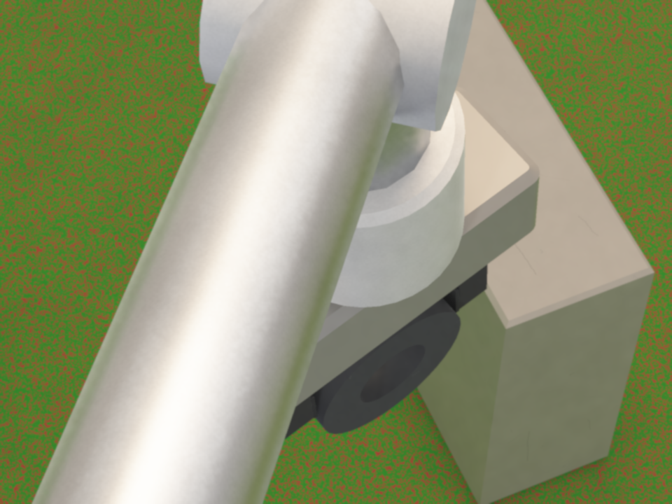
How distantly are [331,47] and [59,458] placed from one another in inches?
5.38

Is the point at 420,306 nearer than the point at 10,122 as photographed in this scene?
Yes

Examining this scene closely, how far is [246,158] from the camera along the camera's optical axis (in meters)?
0.47

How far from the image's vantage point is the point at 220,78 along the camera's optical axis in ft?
1.66

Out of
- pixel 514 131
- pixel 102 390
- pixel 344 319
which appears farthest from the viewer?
pixel 514 131

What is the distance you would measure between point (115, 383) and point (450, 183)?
204mm

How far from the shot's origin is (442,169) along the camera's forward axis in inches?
23.62

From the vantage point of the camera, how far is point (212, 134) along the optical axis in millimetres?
479

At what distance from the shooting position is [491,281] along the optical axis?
1.59m

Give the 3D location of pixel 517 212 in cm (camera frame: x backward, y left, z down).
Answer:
(-68.3, -6.2, -1.3)

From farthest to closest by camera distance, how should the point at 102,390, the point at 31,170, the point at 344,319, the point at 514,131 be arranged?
the point at 31,170 > the point at 514,131 > the point at 344,319 > the point at 102,390

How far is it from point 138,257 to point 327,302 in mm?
1541

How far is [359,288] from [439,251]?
0.03 m

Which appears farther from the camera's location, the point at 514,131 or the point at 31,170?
the point at 31,170

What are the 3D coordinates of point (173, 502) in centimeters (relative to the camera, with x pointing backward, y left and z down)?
(-40.0, 3.3, 5.0)

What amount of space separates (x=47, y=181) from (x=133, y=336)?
1.63m

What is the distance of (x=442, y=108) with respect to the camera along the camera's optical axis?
1.774 feet

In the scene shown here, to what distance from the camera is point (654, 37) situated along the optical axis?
84.66 inches

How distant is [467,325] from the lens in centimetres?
167.4

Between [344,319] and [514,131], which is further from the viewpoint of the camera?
[514,131]

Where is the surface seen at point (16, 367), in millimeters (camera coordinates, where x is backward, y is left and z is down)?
(-1924, 307, 111)

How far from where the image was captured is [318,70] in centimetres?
49.1

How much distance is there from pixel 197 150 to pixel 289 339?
0.06 m
